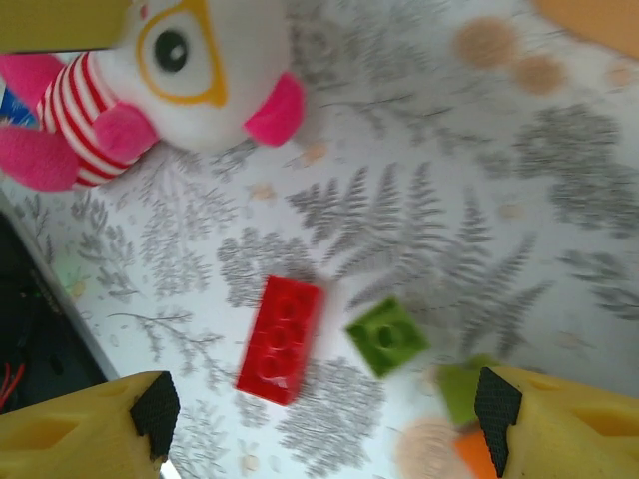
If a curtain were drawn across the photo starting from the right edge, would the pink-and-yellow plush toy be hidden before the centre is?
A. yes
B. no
B

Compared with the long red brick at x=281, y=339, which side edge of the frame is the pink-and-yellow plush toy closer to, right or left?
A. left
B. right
A

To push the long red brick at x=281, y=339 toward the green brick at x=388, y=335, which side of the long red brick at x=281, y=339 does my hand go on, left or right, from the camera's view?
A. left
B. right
A

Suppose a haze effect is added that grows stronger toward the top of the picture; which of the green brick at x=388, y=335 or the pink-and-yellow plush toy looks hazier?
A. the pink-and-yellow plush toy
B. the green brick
A

